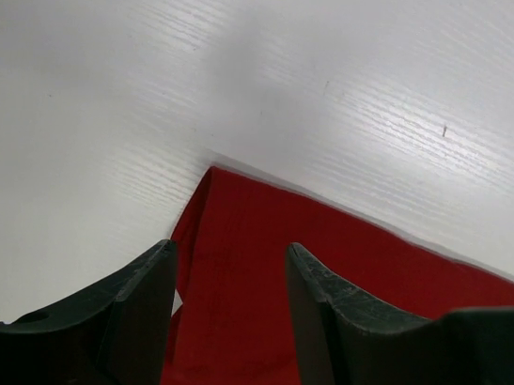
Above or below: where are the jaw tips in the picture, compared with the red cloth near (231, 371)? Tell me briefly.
In the picture, the jaw tips are above the red cloth near (231, 371).
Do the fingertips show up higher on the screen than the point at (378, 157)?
No.
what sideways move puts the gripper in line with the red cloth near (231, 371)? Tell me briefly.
Approximately 0.5 cm to the left.
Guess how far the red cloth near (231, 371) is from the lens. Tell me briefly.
Maybe 28.0 cm.
